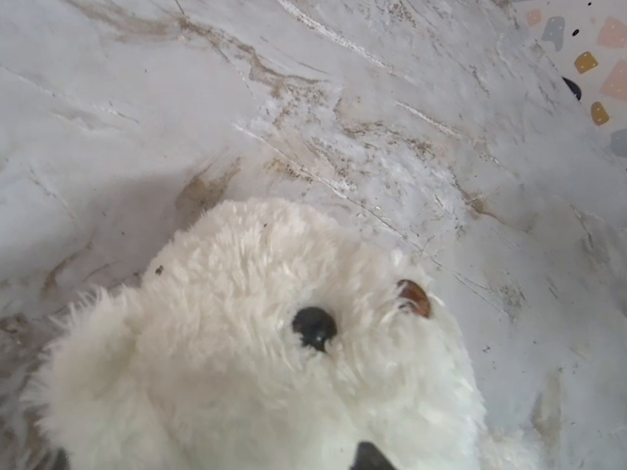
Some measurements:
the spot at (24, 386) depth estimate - 0.147 meters
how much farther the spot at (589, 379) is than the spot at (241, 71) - 0.071 meters
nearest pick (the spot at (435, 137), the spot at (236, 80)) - the spot at (236, 80)
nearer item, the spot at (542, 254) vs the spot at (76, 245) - the spot at (76, 245)
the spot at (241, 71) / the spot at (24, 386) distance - 0.223 meters
